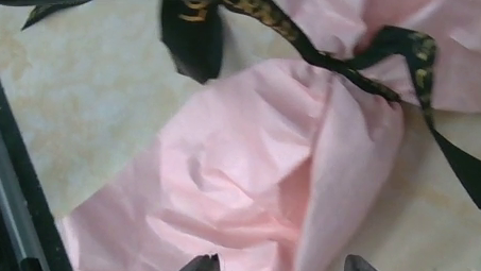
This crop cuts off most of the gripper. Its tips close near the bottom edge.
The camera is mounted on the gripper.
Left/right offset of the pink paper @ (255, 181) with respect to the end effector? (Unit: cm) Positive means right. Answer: -1.5
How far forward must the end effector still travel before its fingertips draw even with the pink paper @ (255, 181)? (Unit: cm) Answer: 9.1
